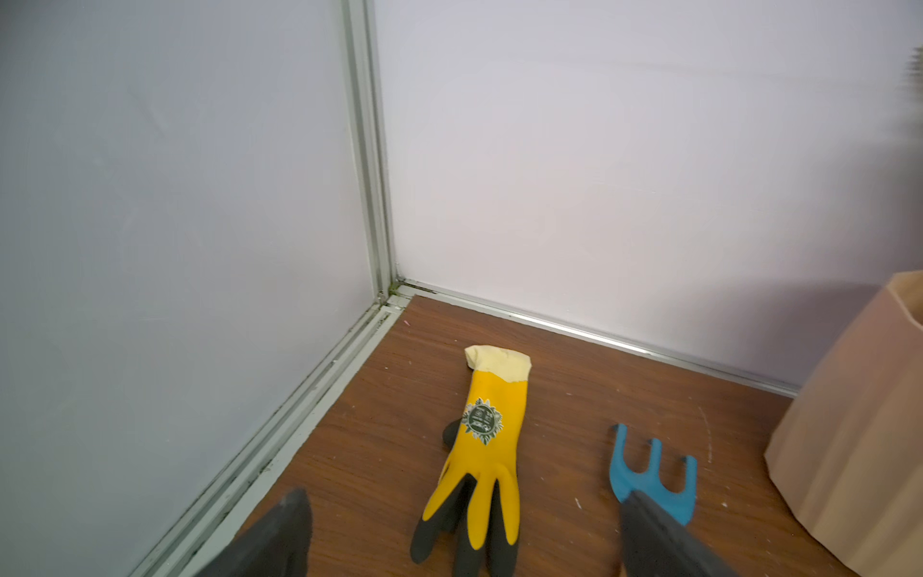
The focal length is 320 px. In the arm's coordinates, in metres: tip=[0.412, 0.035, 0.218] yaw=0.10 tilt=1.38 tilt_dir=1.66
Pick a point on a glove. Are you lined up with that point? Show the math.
Glove: at (478, 465)
Where the gripper would land if lowered straight down: below the picture
Error right in the picture ≈ 0.029 m
Error up in the picture ≈ 0.104 m
Picture right, in the arm's axes = (cos(yaw), sin(yaw)) = (cos(0.10), sin(0.10)) = (0.995, 0.100)
Picture up, in the arm's axes = (-sin(yaw), cos(yaw)) = (-0.100, 0.995)
Move = error right × picture right + error up × picture up = 0.029 × (0.995, 0.100) + 0.104 × (-0.100, 0.995) = (0.018, 0.106) m
New position = tip + move = (0.412, 0.035) + (0.018, 0.106) = (0.430, 0.141) m
Distance to move = √(0.018² + 0.106²) = 0.108 m
Lined up (within 0.02 m)? 0.108 ≥ 0.02, so no
